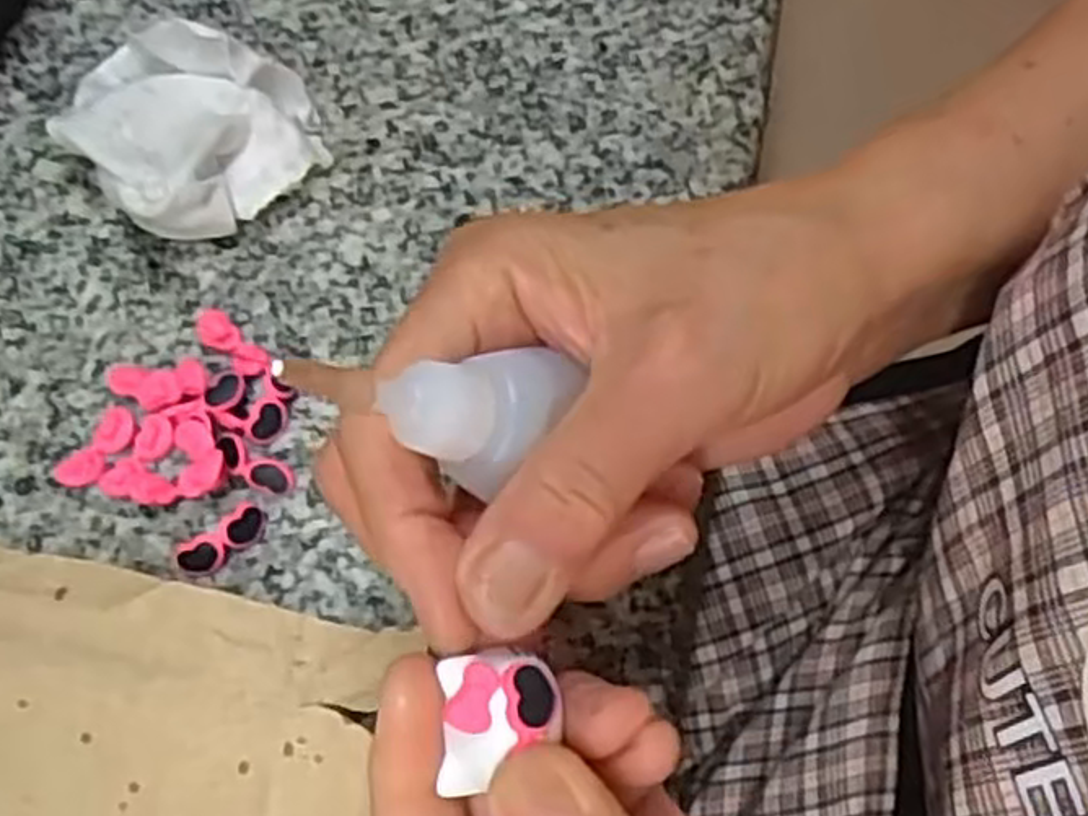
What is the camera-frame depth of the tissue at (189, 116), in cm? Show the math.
Opposite edges: (118, 48), (268, 208)
Actual span across the view ≈ 6.4 cm
Span in pixels = sqrt((268 - 118)^2 + (208 - 48)^2) = 219 px
Focal length ≈ 1120 px
Distance = focal length * actual span / span in pixels = 1120 * 6.4 / 219 = 32.7 cm
